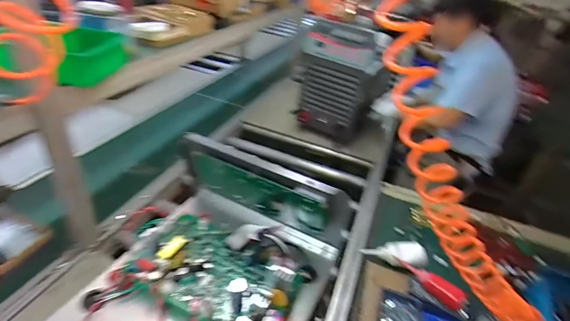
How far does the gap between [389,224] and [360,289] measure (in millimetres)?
284

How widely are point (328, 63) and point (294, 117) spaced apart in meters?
0.30

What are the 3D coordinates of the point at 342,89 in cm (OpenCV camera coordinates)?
(21.6, -26.6, 124.8)

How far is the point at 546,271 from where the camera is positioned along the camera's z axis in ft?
2.94

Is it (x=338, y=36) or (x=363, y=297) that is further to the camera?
(x=338, y=36)

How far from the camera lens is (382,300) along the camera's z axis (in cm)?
76.3

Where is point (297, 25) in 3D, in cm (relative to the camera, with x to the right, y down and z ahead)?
(7.1, -79.1, 193.0)

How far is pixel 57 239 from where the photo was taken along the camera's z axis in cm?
79.7

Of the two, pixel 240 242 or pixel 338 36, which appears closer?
pixel 240 242

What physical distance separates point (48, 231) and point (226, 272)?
0.61 meters

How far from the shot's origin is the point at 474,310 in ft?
2.53

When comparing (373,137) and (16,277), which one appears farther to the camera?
(373,137)

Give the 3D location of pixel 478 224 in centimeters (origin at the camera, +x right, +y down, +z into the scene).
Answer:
(62.2, 20.5, 105.9)

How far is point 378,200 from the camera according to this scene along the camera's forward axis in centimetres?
113.9

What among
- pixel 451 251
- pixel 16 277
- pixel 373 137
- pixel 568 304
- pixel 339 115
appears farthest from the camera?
pixel 373 137

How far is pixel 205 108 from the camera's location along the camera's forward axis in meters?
1.58

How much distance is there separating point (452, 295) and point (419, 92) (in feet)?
3.00

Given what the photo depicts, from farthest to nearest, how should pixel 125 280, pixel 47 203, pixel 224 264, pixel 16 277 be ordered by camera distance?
pixel 47 203 → pixel 16 277 → pixel 224 264 → pixel 125 280

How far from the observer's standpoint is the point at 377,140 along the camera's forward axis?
1.44m

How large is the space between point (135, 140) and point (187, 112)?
0.26 m

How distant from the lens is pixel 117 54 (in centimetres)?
80.0

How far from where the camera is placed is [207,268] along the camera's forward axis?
42.3 centimetres

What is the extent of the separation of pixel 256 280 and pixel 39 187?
96.1cm
